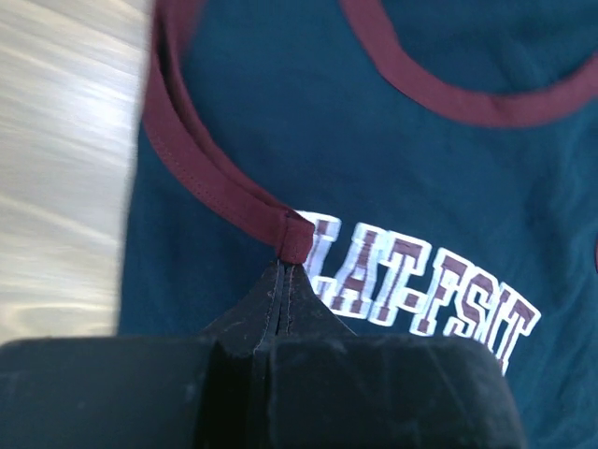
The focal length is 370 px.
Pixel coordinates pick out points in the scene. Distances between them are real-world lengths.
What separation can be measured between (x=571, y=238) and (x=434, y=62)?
5.82 inches

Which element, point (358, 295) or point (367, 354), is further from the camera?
point (358, 295)

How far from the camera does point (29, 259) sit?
0.175m

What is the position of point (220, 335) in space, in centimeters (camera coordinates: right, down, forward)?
(-1.7, 2.2, 7.6)

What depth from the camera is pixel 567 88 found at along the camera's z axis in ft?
0.695

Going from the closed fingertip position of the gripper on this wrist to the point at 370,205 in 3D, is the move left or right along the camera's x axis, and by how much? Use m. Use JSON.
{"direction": "right", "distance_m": 0.044}

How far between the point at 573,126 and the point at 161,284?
0.834 ft

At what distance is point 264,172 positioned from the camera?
7.37 inches

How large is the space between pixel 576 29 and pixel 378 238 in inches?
6.28

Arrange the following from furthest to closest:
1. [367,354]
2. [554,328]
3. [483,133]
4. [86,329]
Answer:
[554,328]
[483,133]
[86,329]
[367,354]

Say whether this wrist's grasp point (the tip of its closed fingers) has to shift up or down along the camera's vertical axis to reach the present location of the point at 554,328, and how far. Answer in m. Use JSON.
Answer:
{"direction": "down", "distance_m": 0.055}

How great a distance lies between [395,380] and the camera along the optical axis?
3.2 centimetres

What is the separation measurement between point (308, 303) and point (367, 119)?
127 millimetres

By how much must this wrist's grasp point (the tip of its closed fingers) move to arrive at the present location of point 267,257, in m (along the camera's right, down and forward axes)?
(-0.011, -0.002, 0.037)

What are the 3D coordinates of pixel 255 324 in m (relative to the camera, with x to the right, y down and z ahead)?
(-0.011, 0.022, 0.084)

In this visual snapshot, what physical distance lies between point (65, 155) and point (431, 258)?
0.656ft

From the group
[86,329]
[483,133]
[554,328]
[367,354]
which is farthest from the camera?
[554,328]

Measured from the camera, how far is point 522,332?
253 millimetres

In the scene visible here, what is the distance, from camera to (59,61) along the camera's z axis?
0.159 m

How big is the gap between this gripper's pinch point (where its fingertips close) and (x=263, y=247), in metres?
0.038

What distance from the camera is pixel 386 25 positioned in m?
0.182

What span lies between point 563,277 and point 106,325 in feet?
0.935

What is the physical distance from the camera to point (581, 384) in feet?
0.908

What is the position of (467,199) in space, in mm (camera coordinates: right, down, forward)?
(98, -18, 216)

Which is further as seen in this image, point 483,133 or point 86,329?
point 483,133

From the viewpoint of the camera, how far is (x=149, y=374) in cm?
3.2
